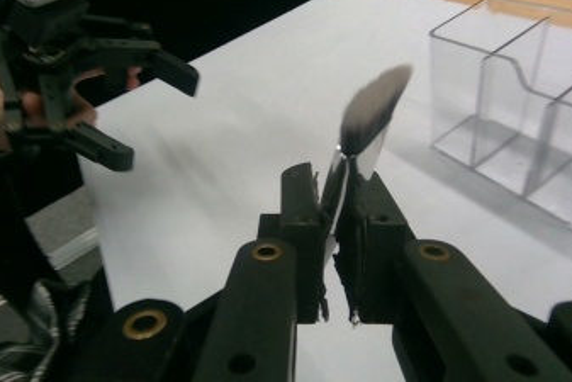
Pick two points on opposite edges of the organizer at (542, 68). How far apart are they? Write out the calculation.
Real size: about 12.8 cm
Edges: (540, 5), (540, 206)
Size in the image = 206 - 5 = 201 px
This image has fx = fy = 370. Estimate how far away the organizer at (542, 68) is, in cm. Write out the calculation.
Distance from the camera = focal length * real size / size in the image = 370 * 12.8 / 201 = 23.6 cm
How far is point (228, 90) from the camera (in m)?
0.460
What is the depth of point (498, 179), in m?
0.266
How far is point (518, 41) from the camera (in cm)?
22.5
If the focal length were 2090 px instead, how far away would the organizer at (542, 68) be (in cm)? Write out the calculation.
Distance from the camera = focal length * real size / size in the image = 2090 * 12.8 / 201 = 133.1 cm
